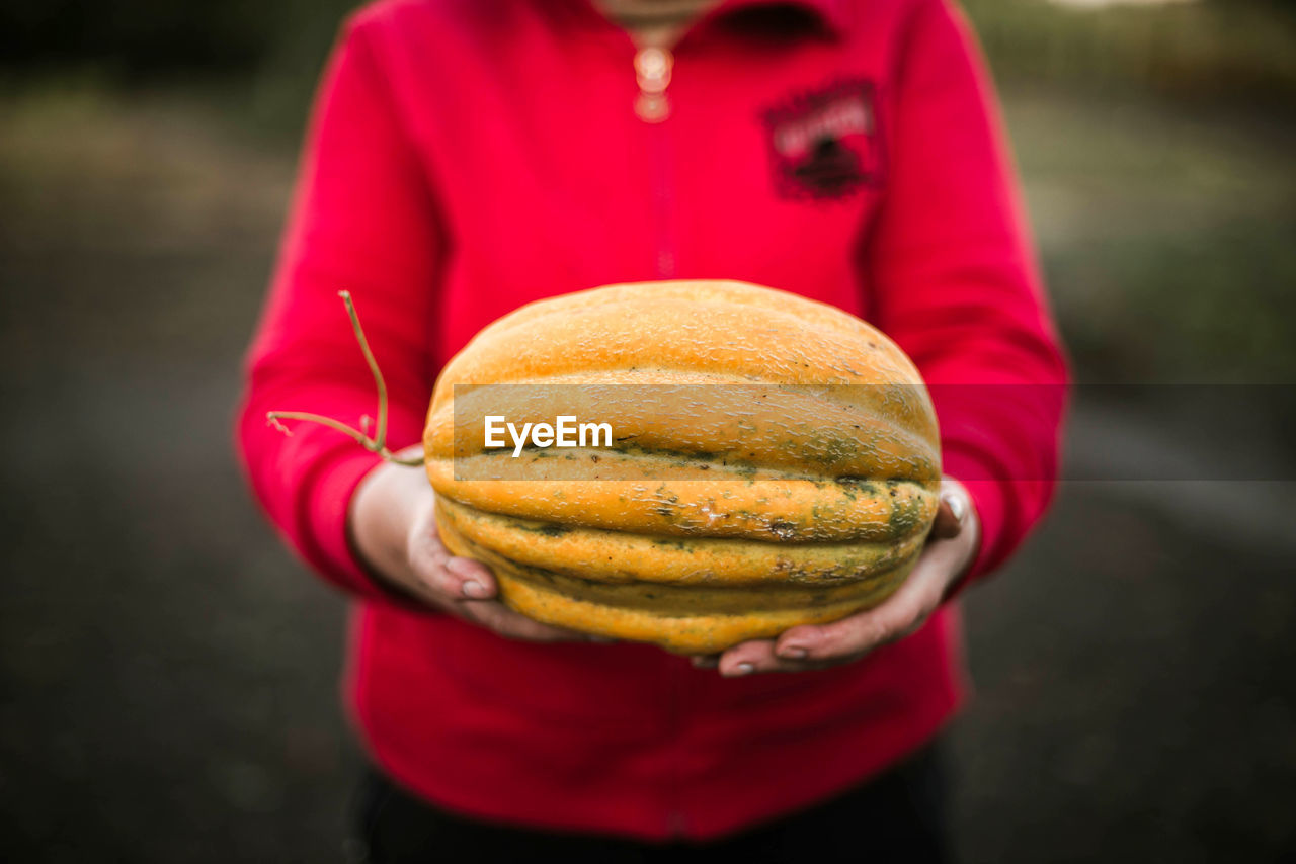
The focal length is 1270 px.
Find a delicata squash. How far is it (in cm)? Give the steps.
Pixel: (680, 461)
Edge pixels: (276, 415), (935, 471)
Size in pixels = √((935 - 276)² + (471 - 415)²) = 661 px
Physical size ≈ 34.4 cm
Distance from the camera = focal length × physical size / size in pixels = 1270 × 34.4 / 661 = 66.1 cm
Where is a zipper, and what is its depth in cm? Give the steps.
Pixel: (666, 267)
Edge pixels: (653, 47), (679, 837)
Size in pixels = √((679 - 653)² + (837 - 47)²) = 790 px
Physical size ≈ 51.9 cm
Distance from the camera = focal length × physical size / size in pixels = 1270 × 51.9 / 790 = 83.4 cm
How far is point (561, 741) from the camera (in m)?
0.831
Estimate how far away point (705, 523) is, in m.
0.632
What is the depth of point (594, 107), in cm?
84.2
